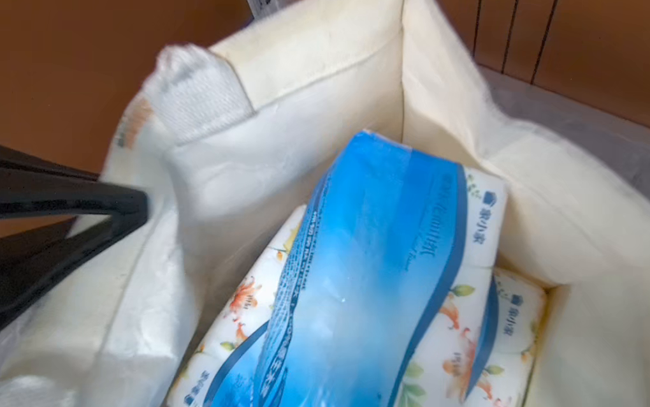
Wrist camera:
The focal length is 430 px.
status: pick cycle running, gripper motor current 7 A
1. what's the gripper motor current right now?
7 A
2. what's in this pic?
Plastic-wrapped packs with blue and white floral packaging sitting inside an open white bag.
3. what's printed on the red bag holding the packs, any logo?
The bag is white/cream, not red.
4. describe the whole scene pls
The camera looks down into an open cream-white bag holding several plastic-wrapped packs with blue panels, orange flowers and Chinese text. A black gripper part reaches in from the left edge. The surface behind the bag is brown.
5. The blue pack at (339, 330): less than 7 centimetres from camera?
No
